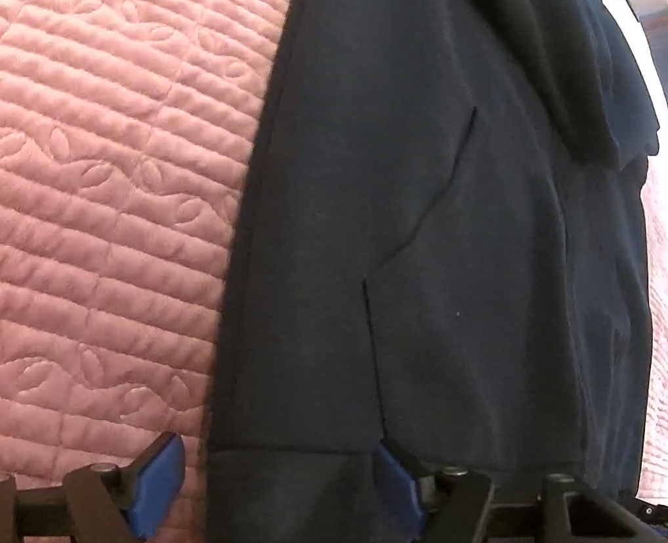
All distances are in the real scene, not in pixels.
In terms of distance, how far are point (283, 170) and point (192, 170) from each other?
33 mm

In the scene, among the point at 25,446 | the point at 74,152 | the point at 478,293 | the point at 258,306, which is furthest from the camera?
the point at 478,293

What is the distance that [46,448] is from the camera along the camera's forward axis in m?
0.103

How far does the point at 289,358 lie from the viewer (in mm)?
153

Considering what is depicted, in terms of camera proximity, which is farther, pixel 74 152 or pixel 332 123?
pixel 332 123

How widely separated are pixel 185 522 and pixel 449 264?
5.60 inches

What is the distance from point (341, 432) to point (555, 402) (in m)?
0.139

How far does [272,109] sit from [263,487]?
0.427ft

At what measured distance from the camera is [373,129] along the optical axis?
19.0 centimetres

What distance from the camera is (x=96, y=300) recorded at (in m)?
0.120

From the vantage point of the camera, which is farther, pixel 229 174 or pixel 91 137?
pixel 229 174

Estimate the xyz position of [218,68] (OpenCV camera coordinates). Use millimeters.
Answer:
(-40, -74, 162)

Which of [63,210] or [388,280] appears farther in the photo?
[388,280]

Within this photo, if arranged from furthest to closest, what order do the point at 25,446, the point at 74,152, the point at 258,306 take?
the point at 258,306 > the point at 74,152 > the point at 25,446

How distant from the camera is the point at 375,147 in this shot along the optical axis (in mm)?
188

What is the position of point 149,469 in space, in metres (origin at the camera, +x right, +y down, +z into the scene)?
(-0.040, 0.043, 0.095)

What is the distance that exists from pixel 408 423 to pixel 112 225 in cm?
12.1

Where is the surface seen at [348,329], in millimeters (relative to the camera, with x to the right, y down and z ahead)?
(5, 19, 161)

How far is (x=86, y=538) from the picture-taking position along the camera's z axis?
0.201 feet

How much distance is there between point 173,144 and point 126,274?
4.5cm

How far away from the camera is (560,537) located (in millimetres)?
65

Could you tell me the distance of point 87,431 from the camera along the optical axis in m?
0.112

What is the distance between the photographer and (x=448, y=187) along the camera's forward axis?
0.214m
